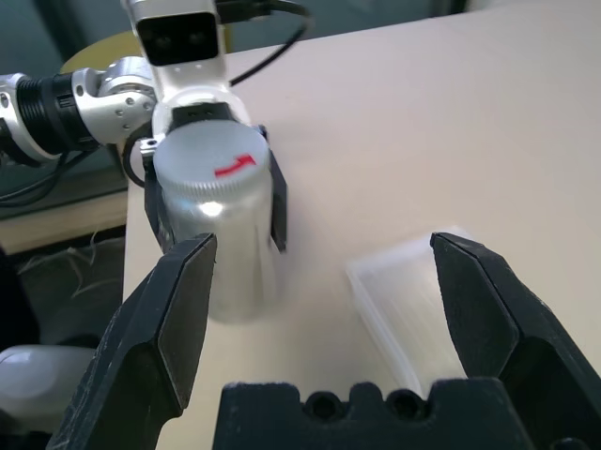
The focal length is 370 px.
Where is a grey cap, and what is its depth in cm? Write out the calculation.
Pixel: (209, 158)
Endpoints: (155, 168), (267, 150)
Size in pixels = √((267 - 155)² + (168 - 150)²) = 113 px
Actual size ≈ 5.0 cm
Distance = focal length × actual size / size in pixels = 370 × 5.0 / 113 = 16.4 cm
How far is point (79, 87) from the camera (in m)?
0.248
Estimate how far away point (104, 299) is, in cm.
100.2
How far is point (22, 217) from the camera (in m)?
1.053
